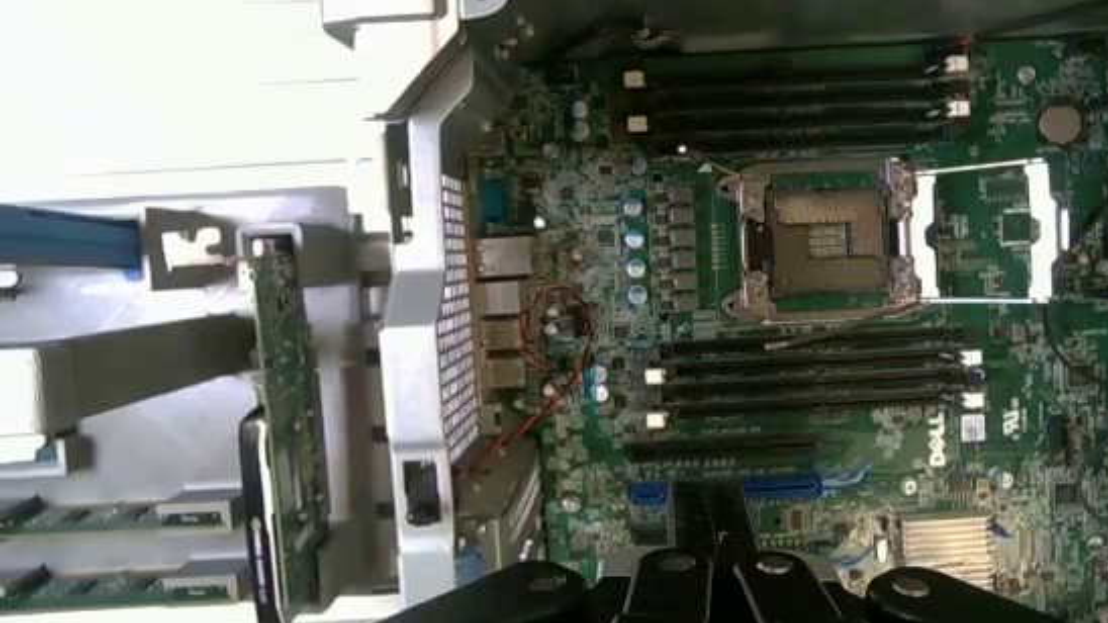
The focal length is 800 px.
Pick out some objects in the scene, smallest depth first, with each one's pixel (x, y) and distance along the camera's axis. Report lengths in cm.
1. blue plastic part: [470, 565], 26.3 cm
2. blue plastic part: [31, 237], 29.4 cm
3. blue plastic part: [494, 195], 37.0 cm
4. green motherboard: [195, 510], 37.7 cm
5. green motherboard: [164, 589], 38.1 cm
6. blue plastic part: [797, 486], 38.1 cm
7. silver heat sink: [961, 545], 38.3 cm
8. blue plastic part: [643, 494], 38.4 cm

